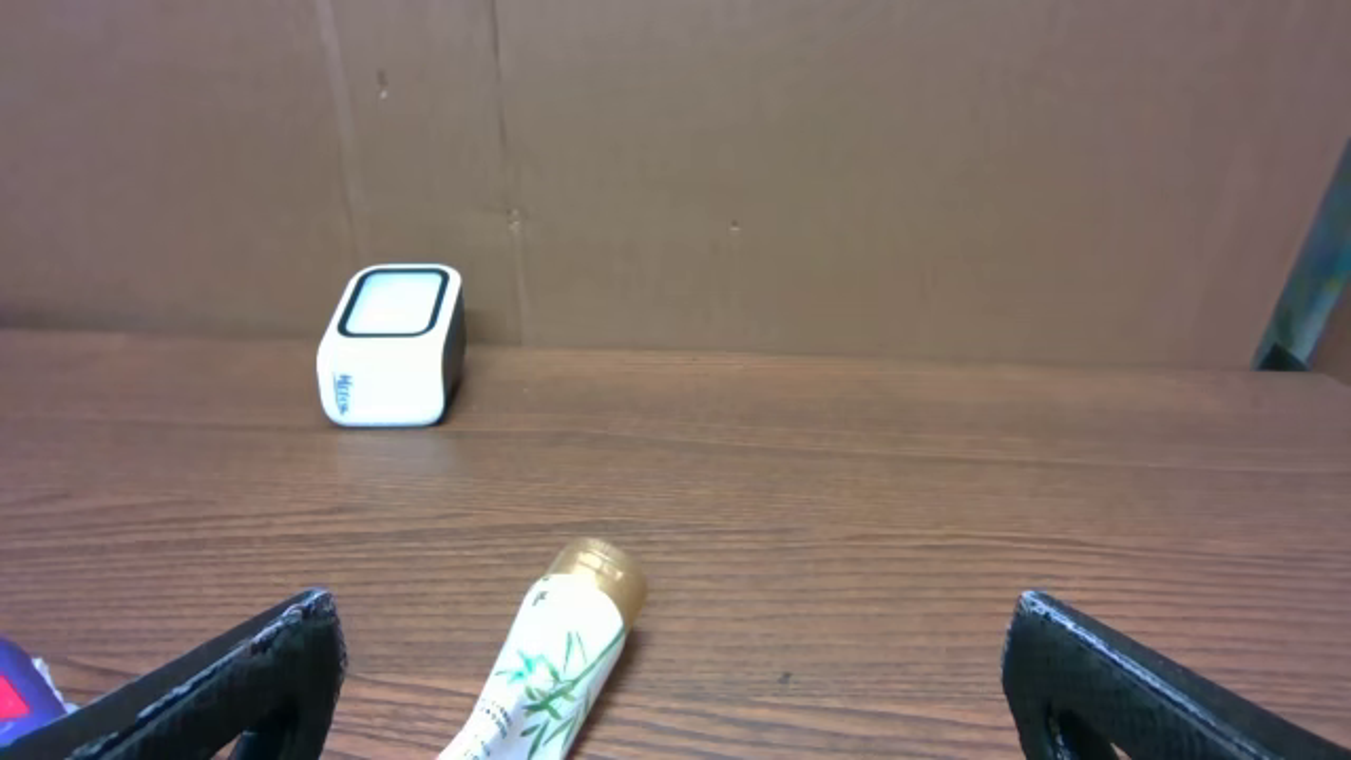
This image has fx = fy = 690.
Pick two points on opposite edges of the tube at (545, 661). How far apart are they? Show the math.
Physical size: about 4.5 cm
Edges: (505, 640), (600, 692)
Size in the image = sqrt((600 - 505)^2 + (692 - 640)^2) = 108 px
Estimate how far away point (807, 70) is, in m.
0.541
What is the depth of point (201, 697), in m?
0.068
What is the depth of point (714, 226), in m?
0.599
